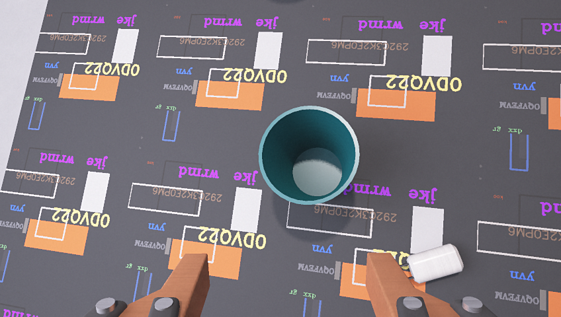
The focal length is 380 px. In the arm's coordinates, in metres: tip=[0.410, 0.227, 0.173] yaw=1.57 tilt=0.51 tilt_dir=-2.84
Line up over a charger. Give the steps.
Charger: pixel (434, 263)
Where the gripper would land: (328, 245)
Error right in the image ~ 0.095 m
Error up in the image ~ -0.016 m
Image right, in the arm's axes = (cos(yaw), sin(yaw)) = (cos(1.57), sin(1.57)) = (0.001, 1.000)
Image up, in the arm's axes = (-sin(yaw), cos(yaw)) = (-1.000, 0.001)
Move = error right * image right + error up * image up = 0.095 * (0.001, 1.000) + (-0.016) * (-1.000, 0.001) = (0.016, 0.095) m
New position = tip + move = (0.410, 0.227) + (0.016, 0.095) = (0.426, 0.322) m
Length of the move = sqrt(0.016**2 + 0.095**2) = 0.096 m
Already lined up (within 0.02 m)? 0.096 >= 0.02, so no
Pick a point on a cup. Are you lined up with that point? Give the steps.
Cup: pixel (308, 155)
Where the gripper would land: (328, 245)
Error right in the image ~ -0.018 m
Error up in the image ~ 0.092 m
Image right, in the arm's axes = (cos(yaw), sin(yaw)) = (cos(1.57), sin(1.57)) = (0.001, 1.000)
Image up, in the arm's axes = (-sin(yaw), cos(yaw)) = (-1.000, 0.001)
Move = error right * image right + error up * image up = -0.018 * (0.001, 1.000) + 0.092 * (-1.000, 0.001) = (-0.092, -0.018) m
New position = tip + move = (0.410, 0.227) + (-0.092, -0.018) = (0.318, 0.209) m
Length of the move = sqrt((-0.092)**2 + (-0.018)**2) = 0.094 m
Lined up (within 0.02 m)? 0.094 >= 0.02, so no
